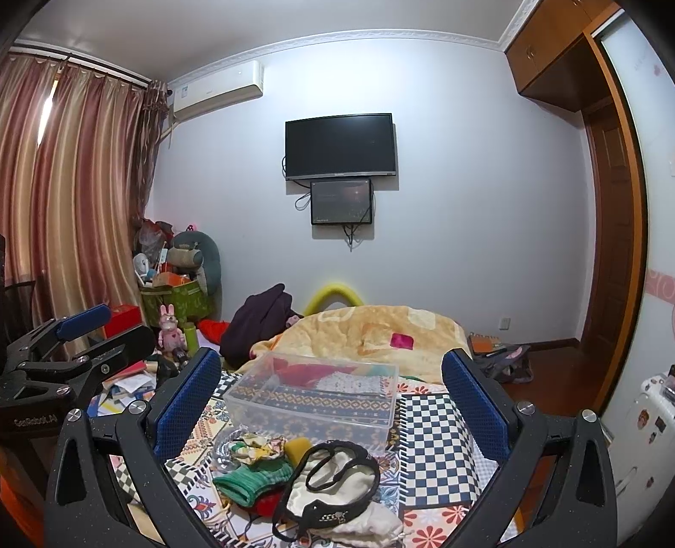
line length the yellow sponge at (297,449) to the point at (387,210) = 159 cm.
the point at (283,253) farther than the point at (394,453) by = 152 cm.
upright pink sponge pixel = Can't see any upright pink sponge.
